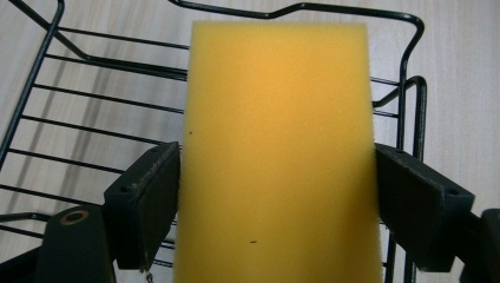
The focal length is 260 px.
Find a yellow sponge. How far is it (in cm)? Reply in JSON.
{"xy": [278, 211], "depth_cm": 8.7}
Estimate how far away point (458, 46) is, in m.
0.171
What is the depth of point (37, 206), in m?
0.149
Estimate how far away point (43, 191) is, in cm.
15.1
